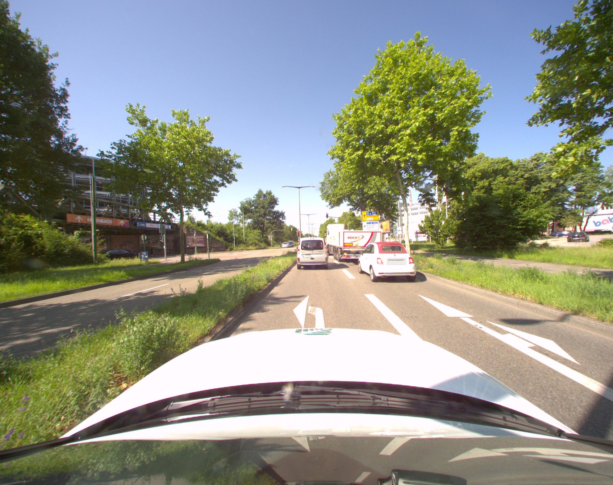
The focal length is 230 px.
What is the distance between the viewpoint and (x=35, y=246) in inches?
737

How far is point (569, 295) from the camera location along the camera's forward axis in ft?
15.4

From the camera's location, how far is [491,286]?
6.18 metres

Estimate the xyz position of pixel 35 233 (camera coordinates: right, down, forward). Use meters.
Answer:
(-22.60, -0.62, 18.81)

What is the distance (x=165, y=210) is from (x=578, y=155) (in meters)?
24.9

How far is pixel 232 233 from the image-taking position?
2461 inches

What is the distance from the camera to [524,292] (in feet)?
17.3

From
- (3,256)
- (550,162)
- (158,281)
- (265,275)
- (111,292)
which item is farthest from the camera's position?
(3,256)

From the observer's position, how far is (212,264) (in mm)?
21187

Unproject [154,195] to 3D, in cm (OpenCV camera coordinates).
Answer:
(-1277, -369, 1872)

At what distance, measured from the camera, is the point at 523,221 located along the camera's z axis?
15944 millimetres

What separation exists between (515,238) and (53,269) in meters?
35.5

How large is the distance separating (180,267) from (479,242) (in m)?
23.3

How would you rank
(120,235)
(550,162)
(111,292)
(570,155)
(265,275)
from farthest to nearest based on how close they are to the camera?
(120,235)
(111,292)
(265,275)
(550,162)
(570,155)

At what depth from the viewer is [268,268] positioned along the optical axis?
11.1 metres

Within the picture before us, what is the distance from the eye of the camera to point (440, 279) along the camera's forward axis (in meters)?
8.38

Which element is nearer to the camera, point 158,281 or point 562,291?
point 562,291

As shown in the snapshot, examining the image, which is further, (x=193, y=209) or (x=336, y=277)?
(x=193, y=209)

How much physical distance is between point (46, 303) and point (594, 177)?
3669 inches

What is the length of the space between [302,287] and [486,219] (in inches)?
678

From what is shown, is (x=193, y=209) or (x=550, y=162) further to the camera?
(x=193, y=209)

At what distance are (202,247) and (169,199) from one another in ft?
107

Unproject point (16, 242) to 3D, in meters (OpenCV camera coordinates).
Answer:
(-22.86, 0.10, 17.82)
